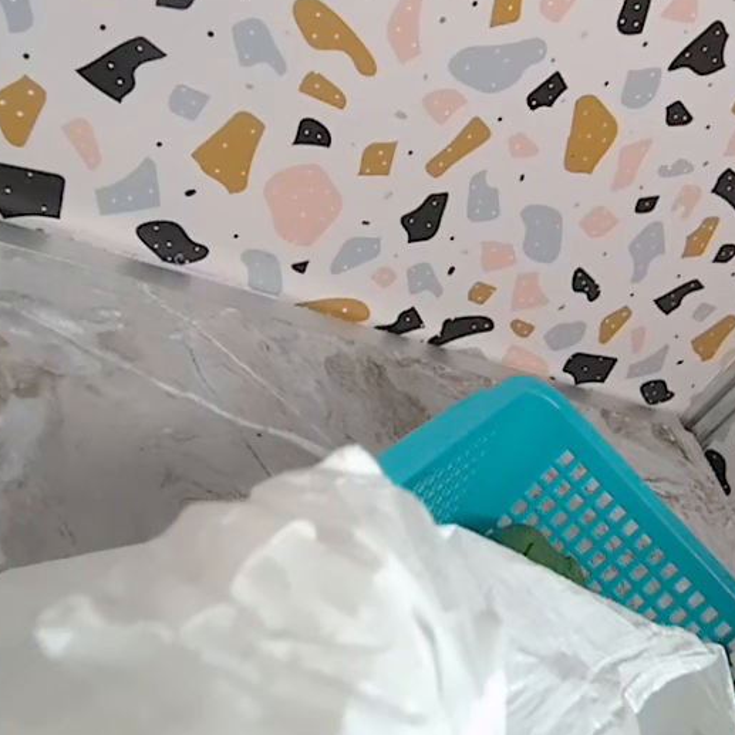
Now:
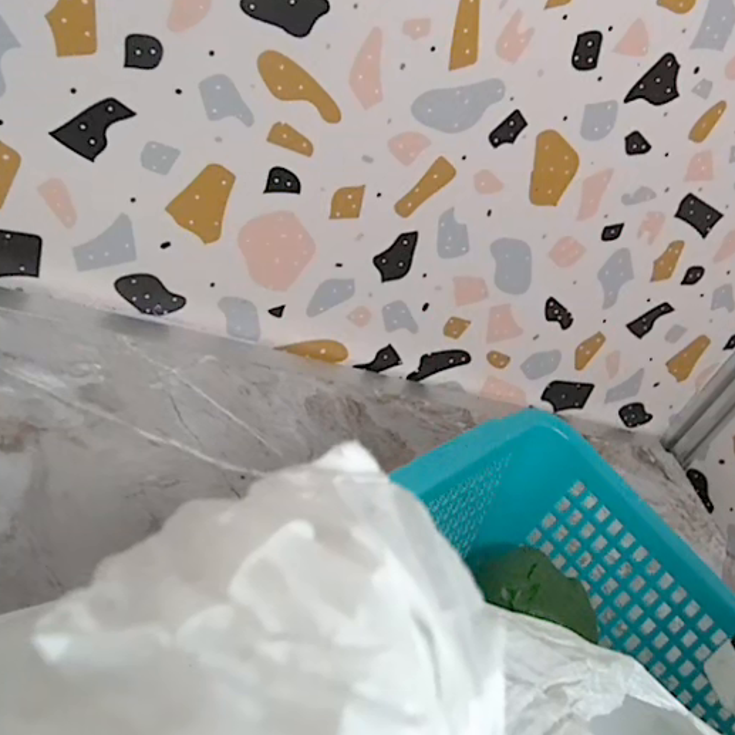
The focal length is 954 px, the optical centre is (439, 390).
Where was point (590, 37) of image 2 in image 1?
[638, 0]
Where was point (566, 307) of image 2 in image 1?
[594, 279]
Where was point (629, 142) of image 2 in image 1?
[670, 112]
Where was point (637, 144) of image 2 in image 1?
[678, 114]
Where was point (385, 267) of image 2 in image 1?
[413, 228]
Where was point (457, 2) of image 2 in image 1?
out of view
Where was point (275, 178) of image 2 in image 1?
[305, 129]
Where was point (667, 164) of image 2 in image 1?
[707, 137]
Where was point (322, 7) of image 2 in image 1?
out of view
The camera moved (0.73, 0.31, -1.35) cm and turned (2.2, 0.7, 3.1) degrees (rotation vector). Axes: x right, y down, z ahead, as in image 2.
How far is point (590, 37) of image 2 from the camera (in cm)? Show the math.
Match in image 1: (638, 0)
Lens distortion: small, but non-square pixels can throw off triangulation
Depth by eye ≈ 63.2 cm
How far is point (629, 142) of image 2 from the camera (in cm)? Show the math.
Match in image 1: (670, 112)
Lens distortion: small, but non-square pixels can throw off triangulation
Depth by eye ≈ 70.4 cm
